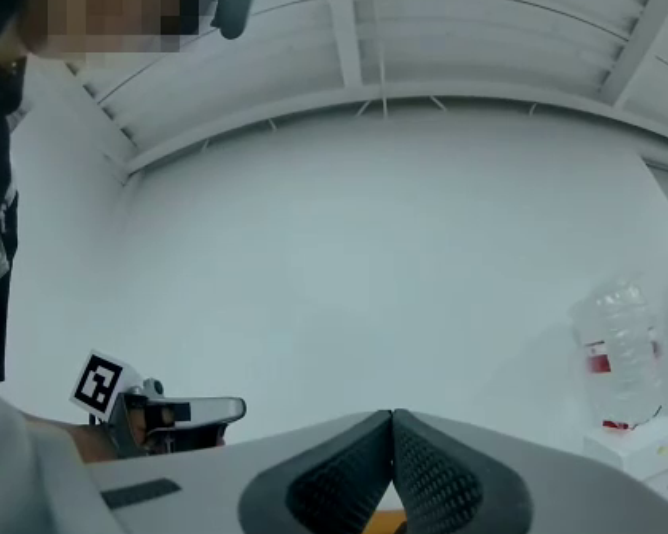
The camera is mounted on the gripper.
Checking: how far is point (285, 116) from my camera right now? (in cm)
It's about 160.8 cm away.
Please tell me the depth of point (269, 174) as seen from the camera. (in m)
Estimated at 1.432 m.
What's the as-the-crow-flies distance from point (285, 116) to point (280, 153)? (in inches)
Around 14.0 in.
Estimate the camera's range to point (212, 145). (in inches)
69.9 in, roughly.
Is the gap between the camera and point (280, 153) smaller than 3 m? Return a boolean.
true
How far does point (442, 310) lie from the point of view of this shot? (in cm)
About 83.9 cm.
